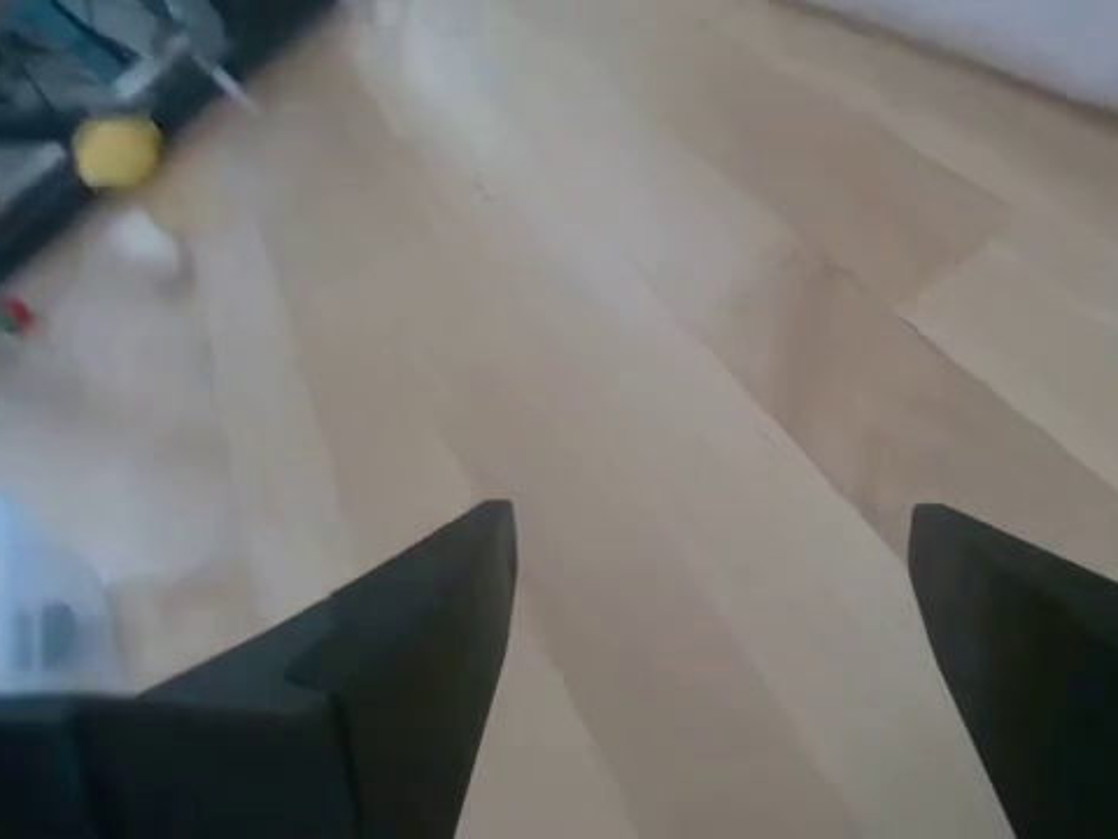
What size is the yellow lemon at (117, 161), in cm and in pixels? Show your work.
Physical size: about 5.1 cm
Opposite edges: (117, 117), (117, 189)
Size in pixels = 189 - 117 = 72 px
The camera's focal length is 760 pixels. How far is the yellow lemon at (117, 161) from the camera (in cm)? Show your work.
Distance = focal length * physical size / size in pixels = 760 * 5.1 / 72 = 53.8 cm
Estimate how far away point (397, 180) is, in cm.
39.4
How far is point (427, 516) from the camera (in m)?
0.267
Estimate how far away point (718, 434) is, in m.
0.231
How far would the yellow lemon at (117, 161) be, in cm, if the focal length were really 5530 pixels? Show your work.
Distance = focal length * physical size / size in pixels = 5530 * 5.1 / 72 = 391.7 cm
